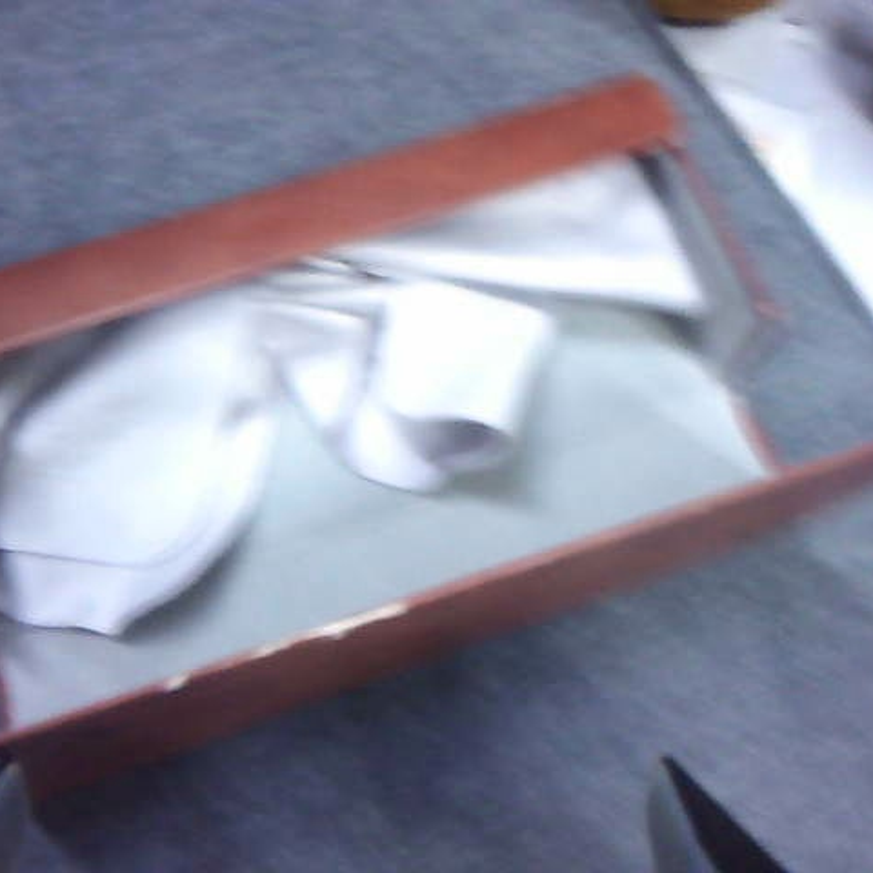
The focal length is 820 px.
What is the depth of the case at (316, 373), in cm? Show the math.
Actual span ≈ 9.2 cm
Edges: (261, 192), (407, 667)
Span in pixels = √((407 - 261)² + (667 - 192)²) = 497 px
Depth = focal length · actual span / span in pixels = 820 · 9.2 / 497 = 15.2 cm
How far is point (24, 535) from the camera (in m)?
0.154
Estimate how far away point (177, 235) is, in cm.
15.2
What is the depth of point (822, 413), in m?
0.183
